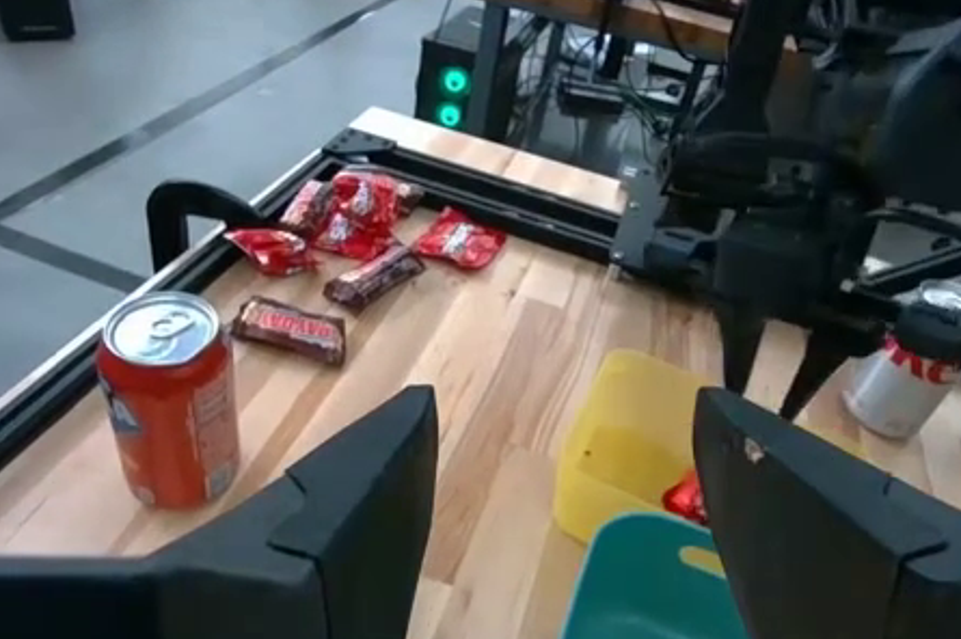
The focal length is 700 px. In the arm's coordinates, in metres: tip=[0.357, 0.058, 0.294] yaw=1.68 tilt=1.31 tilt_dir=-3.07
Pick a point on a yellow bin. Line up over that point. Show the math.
Yellow bin: pixel (618, 450)
Spot straight below the gripper: below the image
Error right in the image ~ 0.116 m
Error up in the image ~ 0.277 m
Image right, in the arm's axes = (cos(yaw), sin(yaw)) = (cos(1.68), sin(1.68)) = (-0.109, 0.994)
Image up, in the arm's axes = (-sin(yaw), cos(yaw)) = (-0.994, -0.109)
Move = error right * image right + error up * image up = 0.116 * (-0.109, 0.994) + 0.277 * (-0.994, -0.109) = (-0.288, 0.085) m
New position = tip + move = (0.357, 0.058) + (-0.288, 0.085) = (0.069, 0.143) m
Length of the move = sqrt((-0.288)**2 + 0.085**2) = 0.300 m
Lined up before the move (within 0.02 m)? 0.300 >= 0.02, so no
